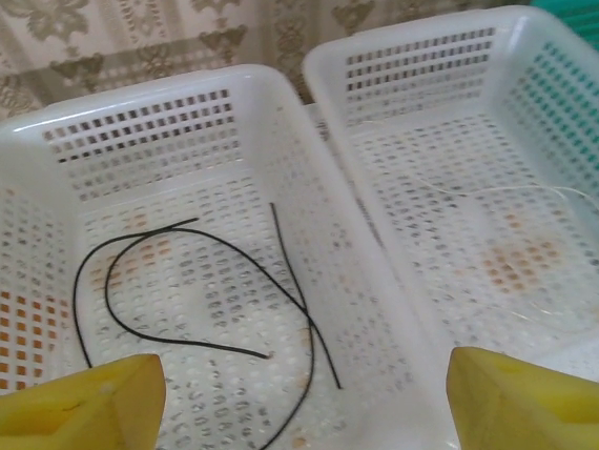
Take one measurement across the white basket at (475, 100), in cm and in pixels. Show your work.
Actual size ≈ 32.1 cm
Edges: (446, 16), (556, 347)
Size in the image = √((556 - 446)² + (347 - 16)²) = 349 px
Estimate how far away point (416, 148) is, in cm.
44.8
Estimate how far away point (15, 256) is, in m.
0.304
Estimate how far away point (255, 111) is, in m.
0.382
